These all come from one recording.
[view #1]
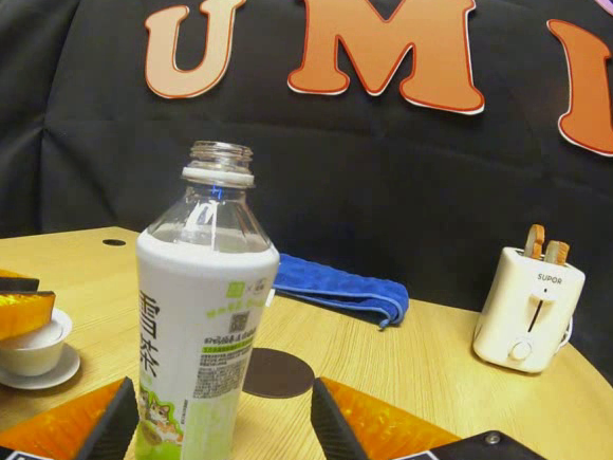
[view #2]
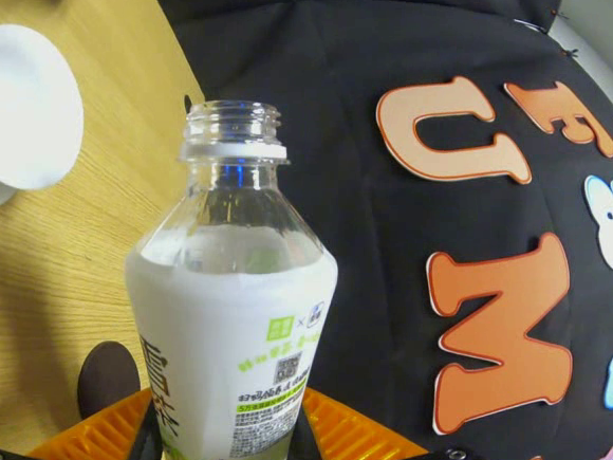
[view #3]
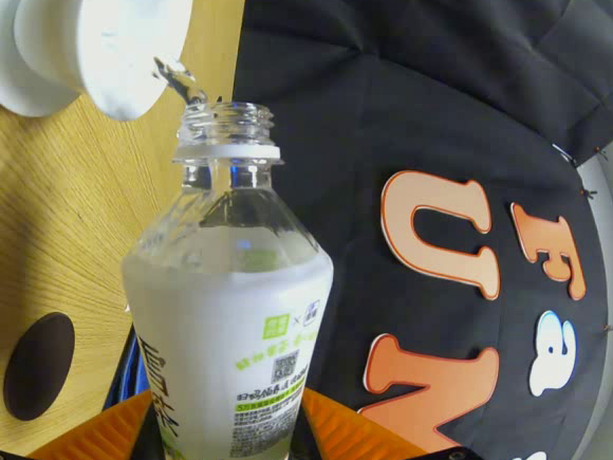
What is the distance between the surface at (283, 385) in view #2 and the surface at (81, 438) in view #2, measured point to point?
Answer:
7.4cm
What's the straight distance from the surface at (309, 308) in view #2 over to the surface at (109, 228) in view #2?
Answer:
24.4cm
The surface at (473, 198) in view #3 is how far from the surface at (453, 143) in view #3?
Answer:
17.4cm
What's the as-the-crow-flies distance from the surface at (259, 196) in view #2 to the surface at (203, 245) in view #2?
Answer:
2.2cm
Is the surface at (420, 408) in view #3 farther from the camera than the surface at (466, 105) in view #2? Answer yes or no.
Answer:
No
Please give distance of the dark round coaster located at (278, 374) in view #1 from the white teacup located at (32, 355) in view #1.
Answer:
24.1cm
